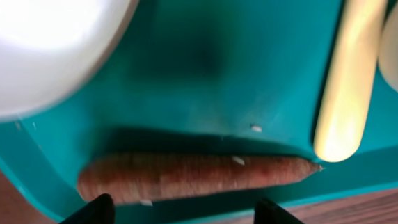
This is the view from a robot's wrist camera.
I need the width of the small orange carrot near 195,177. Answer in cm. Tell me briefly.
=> The small orange carrot near 195,177 measures 2.2 centimetres across.
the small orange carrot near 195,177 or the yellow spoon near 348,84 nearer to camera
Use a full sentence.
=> For the small orange carrot near 195,177 versus the yellow spoon near 348,84, closer to the camera is the yellow spoon.
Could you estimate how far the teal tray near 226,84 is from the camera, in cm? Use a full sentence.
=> Looking through the camera, the teal tray near 226,84 is about 11.0 centimetres away.
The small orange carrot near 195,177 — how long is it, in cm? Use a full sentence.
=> The physical length of the small orange carrot near 195,177 comes to roughly 12.7 centimetres.
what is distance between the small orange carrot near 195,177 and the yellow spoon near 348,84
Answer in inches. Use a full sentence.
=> From the small orange carrot near 195,177 to the yellow spoon near 348,84 it is 3.3 inches.
